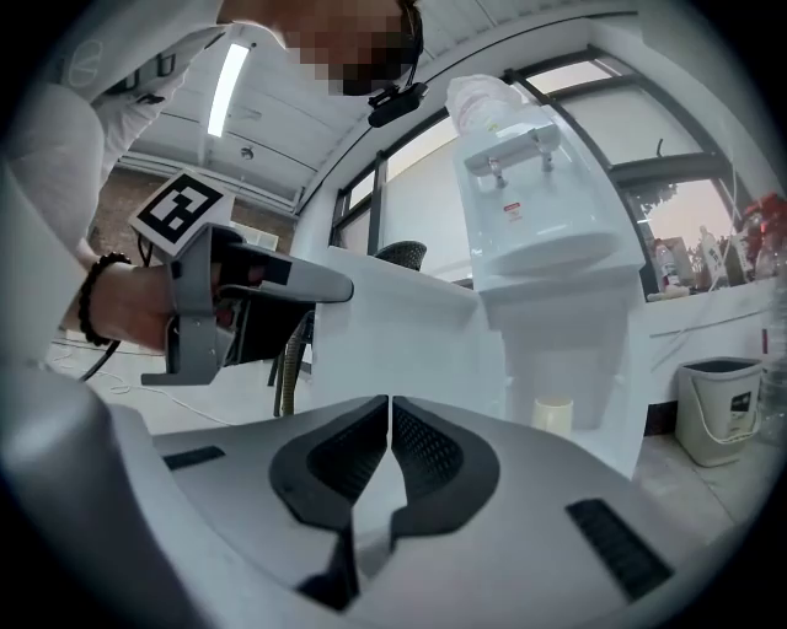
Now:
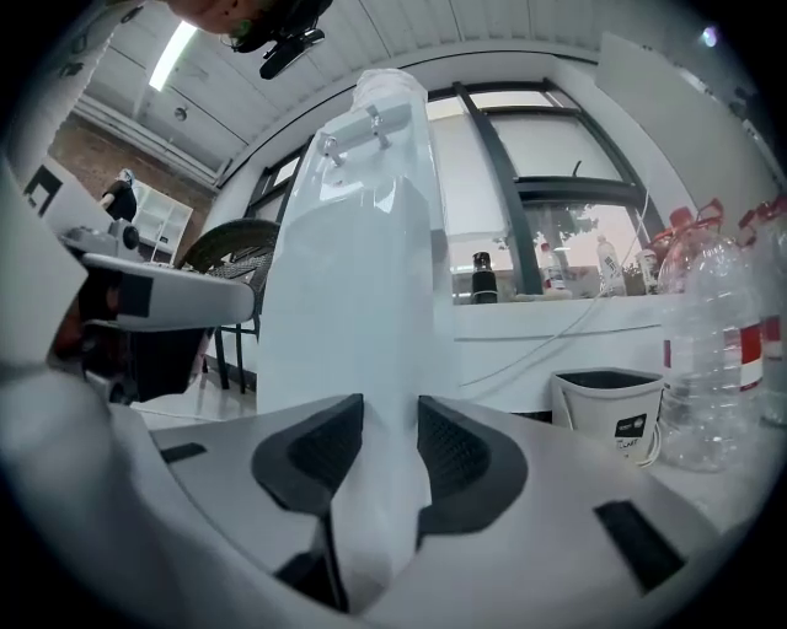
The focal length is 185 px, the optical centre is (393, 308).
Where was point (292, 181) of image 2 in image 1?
[374, 198]
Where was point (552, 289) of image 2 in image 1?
[671, 286]
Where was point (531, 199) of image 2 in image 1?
[627, 188]
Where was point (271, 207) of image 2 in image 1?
[356, 225]
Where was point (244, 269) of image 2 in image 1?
hidden
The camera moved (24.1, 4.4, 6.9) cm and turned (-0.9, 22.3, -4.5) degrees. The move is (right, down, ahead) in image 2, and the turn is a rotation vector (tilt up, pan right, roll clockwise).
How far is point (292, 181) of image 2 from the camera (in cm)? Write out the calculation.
In image 1: (374, 198)
Lens distortion: too large to triangulate
Depth by eye: about 151.0 cm
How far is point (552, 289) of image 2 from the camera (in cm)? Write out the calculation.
In image 1: (671, 286)
Lens distortion: too large to triangulate
Depth by eye: about 44.8 cm
